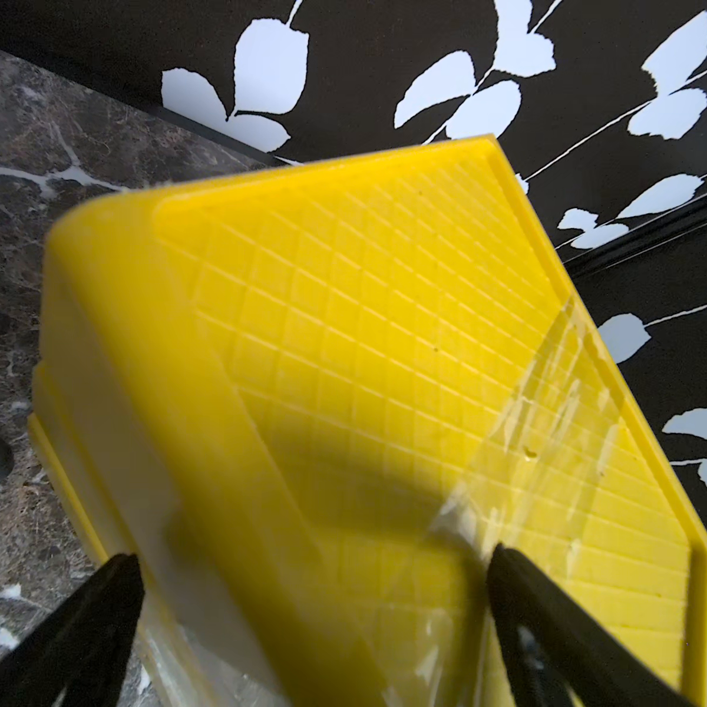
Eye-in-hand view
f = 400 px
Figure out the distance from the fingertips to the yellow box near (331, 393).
4.0 centimeters
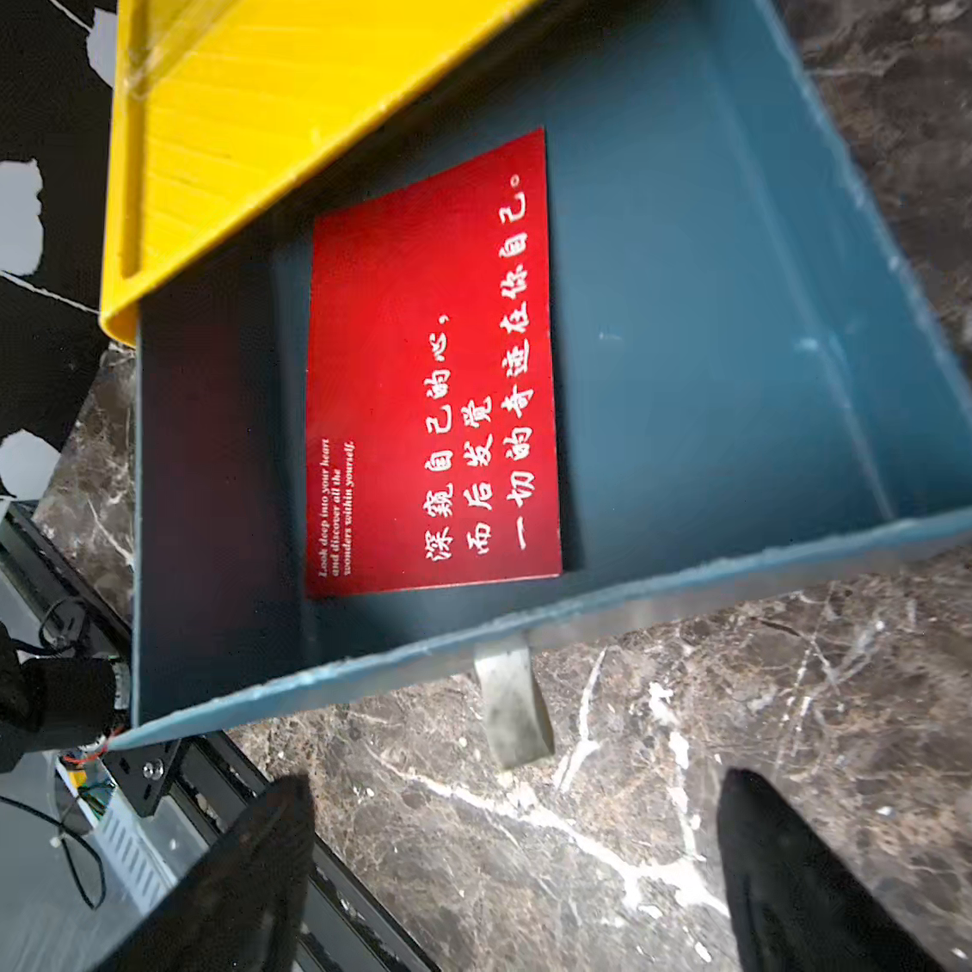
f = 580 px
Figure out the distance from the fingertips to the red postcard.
13.3 centimeters
